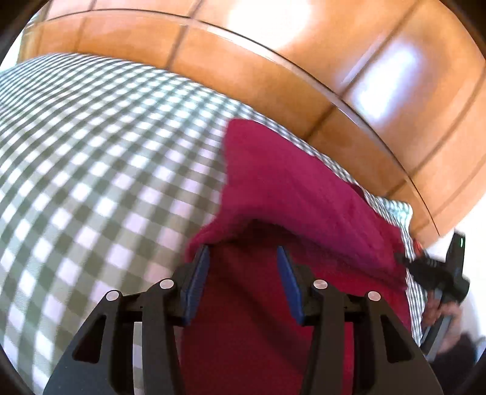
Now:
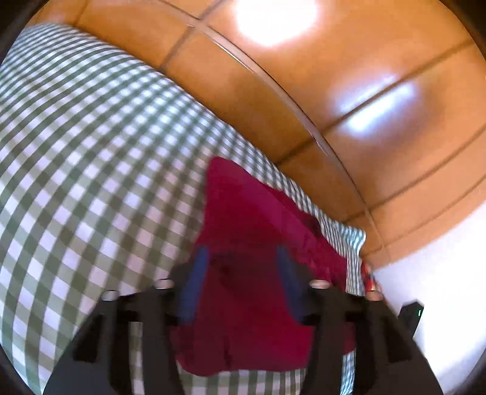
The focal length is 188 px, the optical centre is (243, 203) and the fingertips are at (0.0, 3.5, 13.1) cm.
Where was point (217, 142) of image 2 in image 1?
[234, 116]
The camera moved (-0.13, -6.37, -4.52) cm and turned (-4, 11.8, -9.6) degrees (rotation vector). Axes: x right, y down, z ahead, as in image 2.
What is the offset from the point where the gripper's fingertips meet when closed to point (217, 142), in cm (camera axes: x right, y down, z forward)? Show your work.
Match in image 1: (234, 116)
Lens distortion: too large to triangulate
Depth by eye ~ 32.0 cm
Right of the camera ~ -4.5 cm
Down from the camera ~ -10.8 cm
Offset = (right, down, depth) - fingertips = (-4.5, -10.8, 32.0) - (0.0, 3.5, 13.1) = (-4.5, -14.3, 18.9) cm
If I closed now, would that point be between the fingertips? no
